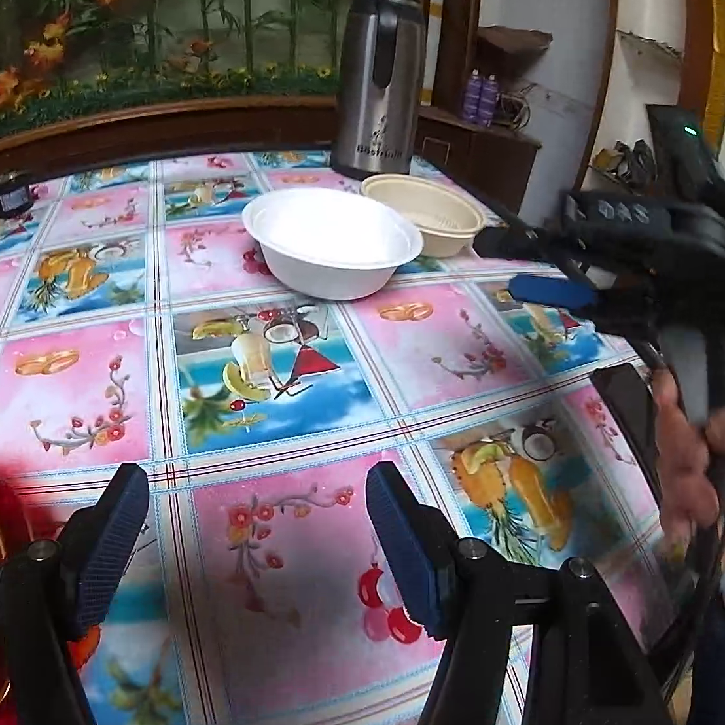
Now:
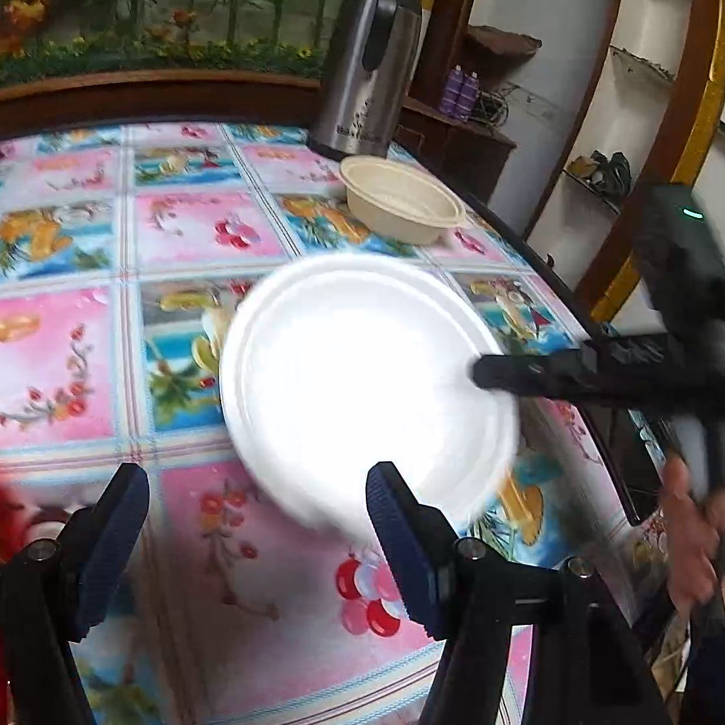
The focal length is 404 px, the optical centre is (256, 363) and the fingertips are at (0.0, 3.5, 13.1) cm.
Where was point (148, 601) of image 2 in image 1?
[178, 608]
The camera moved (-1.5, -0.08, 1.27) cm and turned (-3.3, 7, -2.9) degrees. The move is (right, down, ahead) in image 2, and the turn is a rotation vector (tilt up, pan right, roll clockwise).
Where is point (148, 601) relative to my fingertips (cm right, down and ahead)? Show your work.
Match in image 1: (178, 608)
Lens distortion: too large to triangulate
Depth by eye ≈ 15.5 cm
Right of the camera ≈ -4.9 cm
Down from the camera ≈ 10.8 cm
From the fingertips = (right, down, depth) - fingertips = (-4.9, 10.8, 15.5) - (0.0, 3.5, 13.1) = (-4.9, 7.3, 2.4) cm
Between the fingers? no
